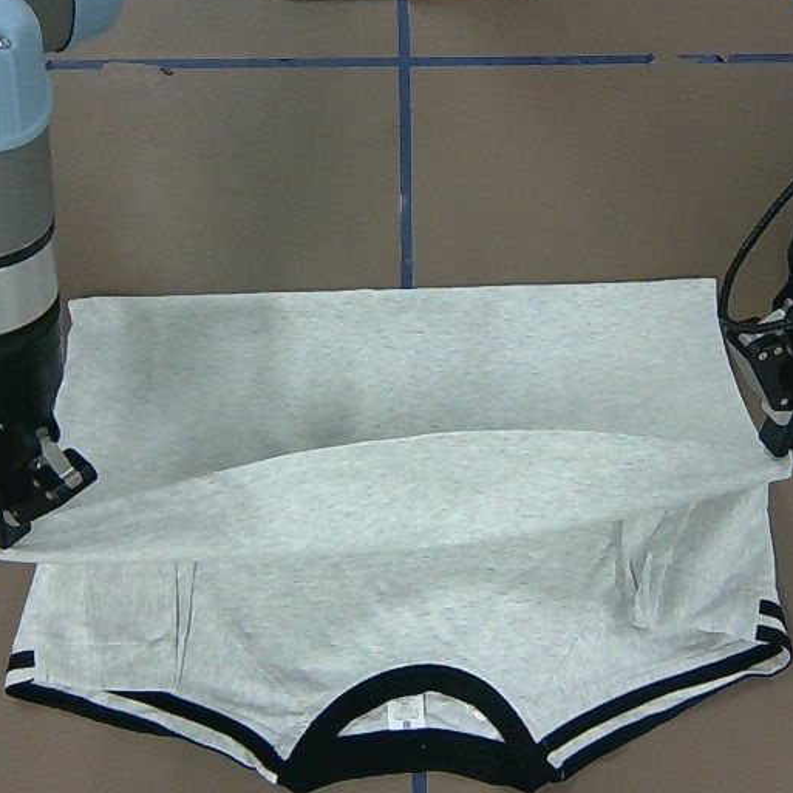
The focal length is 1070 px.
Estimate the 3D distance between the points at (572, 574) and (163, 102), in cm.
55.4
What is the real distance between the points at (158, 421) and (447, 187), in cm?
32.1
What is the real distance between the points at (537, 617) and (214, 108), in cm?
53.4
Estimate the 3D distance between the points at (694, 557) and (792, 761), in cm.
15.5
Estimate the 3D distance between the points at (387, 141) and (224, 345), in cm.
24.1
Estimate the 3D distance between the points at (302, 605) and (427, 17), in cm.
56.1
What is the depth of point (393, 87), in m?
0.98
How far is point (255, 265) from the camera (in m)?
0.90
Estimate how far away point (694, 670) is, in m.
0.77
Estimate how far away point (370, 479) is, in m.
0.75
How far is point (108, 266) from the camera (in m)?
0.90
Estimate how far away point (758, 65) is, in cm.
101.5
